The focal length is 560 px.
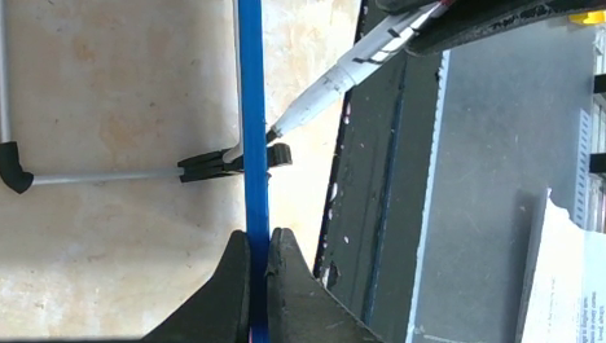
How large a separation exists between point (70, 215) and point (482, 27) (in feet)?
0.721

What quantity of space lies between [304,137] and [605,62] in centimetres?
68.7

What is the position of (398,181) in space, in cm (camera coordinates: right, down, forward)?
(8.0, 0.9, 48.8)

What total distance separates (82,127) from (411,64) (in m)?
0.317

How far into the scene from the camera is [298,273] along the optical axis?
0.364 feet

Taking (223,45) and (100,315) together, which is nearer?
(100,315)

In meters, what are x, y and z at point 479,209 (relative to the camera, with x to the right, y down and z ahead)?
(0.180, 0.038, 0.588)

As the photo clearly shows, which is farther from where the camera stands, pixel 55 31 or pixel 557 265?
pixel 557 265

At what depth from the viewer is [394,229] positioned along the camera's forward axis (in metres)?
0.480

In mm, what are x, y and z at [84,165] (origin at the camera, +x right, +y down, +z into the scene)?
(-116, -3, 289)

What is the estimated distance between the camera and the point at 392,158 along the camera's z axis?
0.484 m

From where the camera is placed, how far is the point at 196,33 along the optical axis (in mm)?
347

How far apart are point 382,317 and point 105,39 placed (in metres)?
0.304

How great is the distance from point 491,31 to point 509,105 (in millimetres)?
527

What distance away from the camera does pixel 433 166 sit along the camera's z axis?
1.732 feet

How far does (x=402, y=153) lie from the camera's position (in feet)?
1.623

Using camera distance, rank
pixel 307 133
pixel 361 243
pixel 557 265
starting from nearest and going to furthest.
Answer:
1. pixel 307 133
2. pixel 361 243
3. pixel 557 265

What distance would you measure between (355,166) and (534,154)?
336 millimetres

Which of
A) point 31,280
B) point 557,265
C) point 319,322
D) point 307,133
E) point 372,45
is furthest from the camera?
point 557,265

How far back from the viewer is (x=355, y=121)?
1.494ft

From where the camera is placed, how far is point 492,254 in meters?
0.601

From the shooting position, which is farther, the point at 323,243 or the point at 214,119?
the point at 323,243

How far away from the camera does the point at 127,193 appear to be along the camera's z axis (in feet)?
1.007
